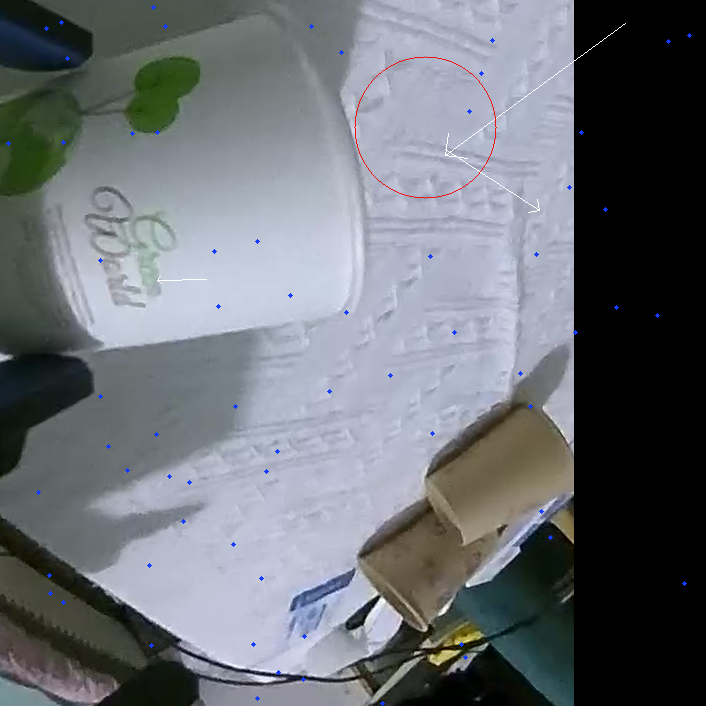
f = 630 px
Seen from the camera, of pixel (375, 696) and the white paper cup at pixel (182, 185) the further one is pixel (375, 696).
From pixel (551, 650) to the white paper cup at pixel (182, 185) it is 115.0 cm.
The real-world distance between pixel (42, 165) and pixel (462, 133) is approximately 17.2 cm.
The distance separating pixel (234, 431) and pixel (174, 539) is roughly 8.0 cm.
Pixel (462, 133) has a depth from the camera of 22.0 cm.
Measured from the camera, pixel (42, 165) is 9.5 cm away.
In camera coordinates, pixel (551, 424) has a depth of 37.7 cm.
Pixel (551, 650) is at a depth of 96.7 cm.
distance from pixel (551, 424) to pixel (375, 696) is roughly 140.3 cm
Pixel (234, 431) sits 26.5 cm from the camera.
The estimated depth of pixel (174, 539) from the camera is 30.5 cm.
